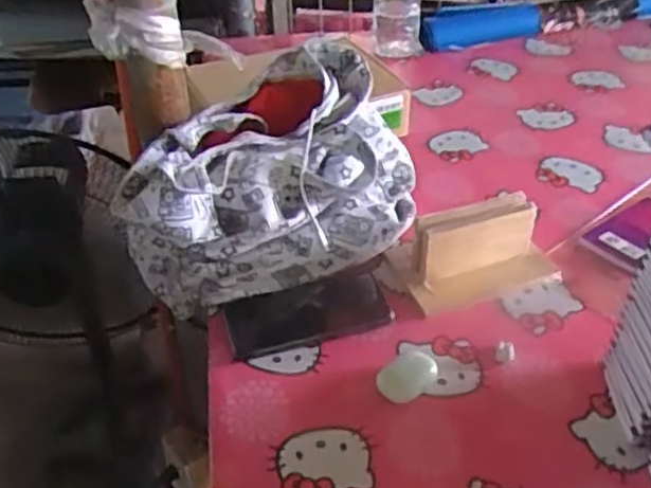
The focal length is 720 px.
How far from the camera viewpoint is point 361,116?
31.64 inches

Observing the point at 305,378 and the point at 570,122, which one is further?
the point at 570,122

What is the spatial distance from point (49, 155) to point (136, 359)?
63.4cm

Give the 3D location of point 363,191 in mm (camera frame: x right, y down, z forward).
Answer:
(41, -57, 778)

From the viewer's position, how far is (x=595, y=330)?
2.323 feet

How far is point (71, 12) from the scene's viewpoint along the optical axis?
169.9 centimetres

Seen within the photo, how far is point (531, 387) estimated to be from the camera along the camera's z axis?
0.651 metres

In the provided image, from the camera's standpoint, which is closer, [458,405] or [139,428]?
[458,405]

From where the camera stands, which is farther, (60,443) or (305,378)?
(60,443)

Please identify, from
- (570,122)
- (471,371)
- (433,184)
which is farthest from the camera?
(570,122)

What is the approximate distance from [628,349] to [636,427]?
6.5cm

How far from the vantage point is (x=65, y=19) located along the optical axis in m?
1.695

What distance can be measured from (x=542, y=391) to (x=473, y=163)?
39.4 centimetres

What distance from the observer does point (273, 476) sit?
593mm

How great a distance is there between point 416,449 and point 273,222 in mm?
267

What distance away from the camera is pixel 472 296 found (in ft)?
2.442

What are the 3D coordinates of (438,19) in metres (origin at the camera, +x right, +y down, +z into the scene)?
(0.192, -0.380, 1.233)

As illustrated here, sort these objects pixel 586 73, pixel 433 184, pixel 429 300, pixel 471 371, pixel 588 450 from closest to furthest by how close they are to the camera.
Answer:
pixel 588 450 → pixel 471 371 → pixel 429 300 → pixel 433 184 → pixel 586 73

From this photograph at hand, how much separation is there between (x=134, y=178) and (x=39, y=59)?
3.290 ft

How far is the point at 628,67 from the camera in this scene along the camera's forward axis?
120.0 centimetres

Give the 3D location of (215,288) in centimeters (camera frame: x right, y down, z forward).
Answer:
(-11.7, 4.7, 76.2)

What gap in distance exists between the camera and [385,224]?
78.6cm

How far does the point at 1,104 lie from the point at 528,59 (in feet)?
4.008
